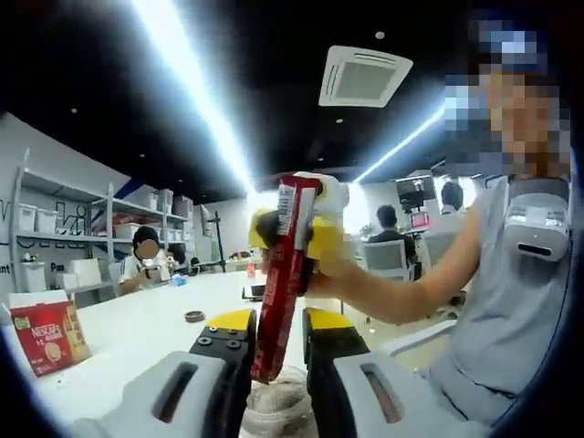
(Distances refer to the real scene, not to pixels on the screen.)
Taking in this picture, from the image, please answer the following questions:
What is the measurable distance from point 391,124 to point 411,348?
3.491m

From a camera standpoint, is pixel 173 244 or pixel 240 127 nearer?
pixel 240 127

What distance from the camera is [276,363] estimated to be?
9.5cm

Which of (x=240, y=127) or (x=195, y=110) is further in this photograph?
(x=240, y=127)

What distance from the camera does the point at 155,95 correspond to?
4.694 feet

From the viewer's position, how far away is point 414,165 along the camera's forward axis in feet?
15.397

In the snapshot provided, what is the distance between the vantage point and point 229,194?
562.0 cm

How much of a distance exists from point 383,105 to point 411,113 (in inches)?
33.39

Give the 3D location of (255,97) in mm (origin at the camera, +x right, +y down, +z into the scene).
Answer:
(-359, -1516, 1987)

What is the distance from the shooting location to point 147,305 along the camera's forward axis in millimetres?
764

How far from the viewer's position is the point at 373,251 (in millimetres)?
1673

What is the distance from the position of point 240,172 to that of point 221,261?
97.03 inches

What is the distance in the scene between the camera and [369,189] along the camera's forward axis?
5.421 meters

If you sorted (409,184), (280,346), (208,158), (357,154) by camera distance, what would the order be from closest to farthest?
(280,346)
(409,184)
(208,158)
(357,154)

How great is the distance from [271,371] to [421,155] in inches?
225.28

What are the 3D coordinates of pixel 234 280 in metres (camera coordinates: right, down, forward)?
(-0.401, 0.473, 1.449)

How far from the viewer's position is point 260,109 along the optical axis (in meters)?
2.263

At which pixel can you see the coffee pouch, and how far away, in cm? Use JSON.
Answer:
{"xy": [283, 274], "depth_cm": 10.1}
